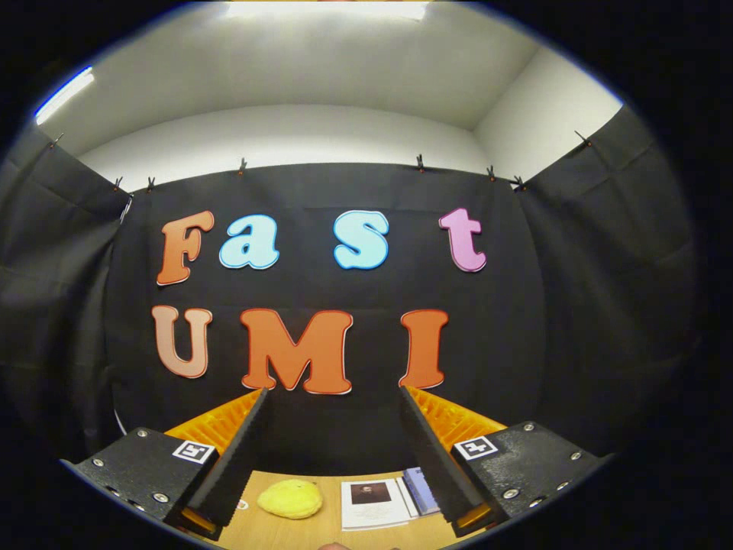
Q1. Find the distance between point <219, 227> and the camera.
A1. 85.3 cm

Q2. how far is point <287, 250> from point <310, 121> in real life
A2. 131.8 cm

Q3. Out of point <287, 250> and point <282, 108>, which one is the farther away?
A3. Point <282, 108>

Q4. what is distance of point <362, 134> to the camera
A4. 150.5 cm

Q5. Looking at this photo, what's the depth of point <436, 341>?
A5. 81.0 cm

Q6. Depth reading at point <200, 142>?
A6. 117.9 cm

